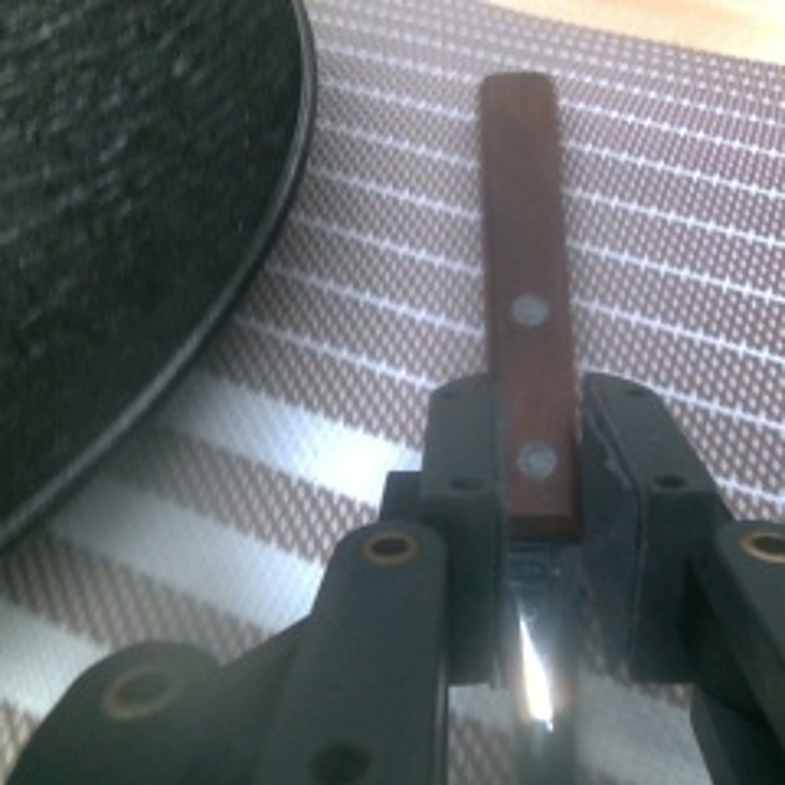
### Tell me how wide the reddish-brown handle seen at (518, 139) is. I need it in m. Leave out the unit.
0.011

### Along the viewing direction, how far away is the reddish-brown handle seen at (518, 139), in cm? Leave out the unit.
12.2

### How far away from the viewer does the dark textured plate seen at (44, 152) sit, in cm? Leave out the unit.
13.9

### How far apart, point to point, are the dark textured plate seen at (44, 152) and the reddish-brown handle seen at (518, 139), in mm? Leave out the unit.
94

